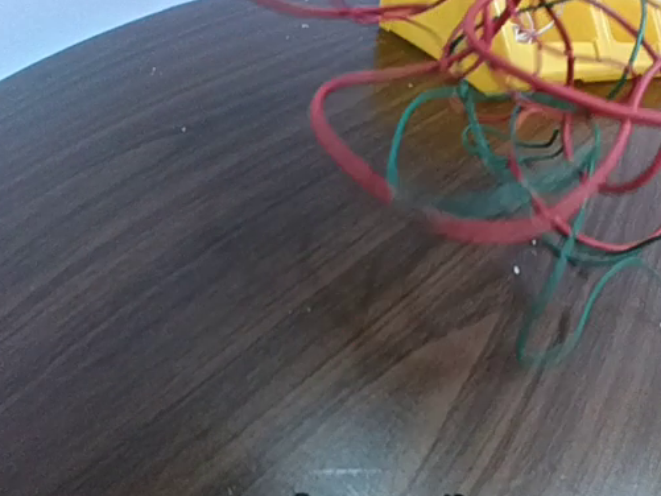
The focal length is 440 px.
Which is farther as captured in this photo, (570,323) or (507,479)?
(570,323)

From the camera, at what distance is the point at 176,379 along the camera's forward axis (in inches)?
5.51

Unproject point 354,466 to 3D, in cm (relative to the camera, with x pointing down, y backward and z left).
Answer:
(6.5, -12.2, -0.6)

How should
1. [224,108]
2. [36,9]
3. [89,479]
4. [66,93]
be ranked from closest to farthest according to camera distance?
1. [89,479]
2. [224,108]
3. [66,93]
4. [36,9]

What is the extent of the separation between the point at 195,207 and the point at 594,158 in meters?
0.228

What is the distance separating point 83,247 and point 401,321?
0.465ft

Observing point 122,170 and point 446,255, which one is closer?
point 446,255

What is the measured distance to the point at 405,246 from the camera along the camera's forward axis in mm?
183

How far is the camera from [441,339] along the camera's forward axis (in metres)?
0.153

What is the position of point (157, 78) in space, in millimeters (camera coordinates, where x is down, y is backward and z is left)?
(-122, -288, 125)

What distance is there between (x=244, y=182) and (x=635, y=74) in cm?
34.8

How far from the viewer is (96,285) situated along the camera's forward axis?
166mm

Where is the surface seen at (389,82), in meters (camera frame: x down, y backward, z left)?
(-0.113, -0.285, -0.038)

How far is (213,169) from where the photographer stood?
215mm

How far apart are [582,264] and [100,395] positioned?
205 millimetres

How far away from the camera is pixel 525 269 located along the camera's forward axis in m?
0.176

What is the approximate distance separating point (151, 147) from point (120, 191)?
0.125 ft

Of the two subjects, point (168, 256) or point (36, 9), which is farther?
point (36, 9)

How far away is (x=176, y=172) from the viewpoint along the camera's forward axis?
8.43 inches

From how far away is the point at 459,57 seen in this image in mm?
255

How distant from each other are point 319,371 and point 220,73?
23.3 cm

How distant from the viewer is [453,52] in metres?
0.282

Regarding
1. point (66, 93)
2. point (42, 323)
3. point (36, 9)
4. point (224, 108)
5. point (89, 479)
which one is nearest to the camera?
point (89, 479)
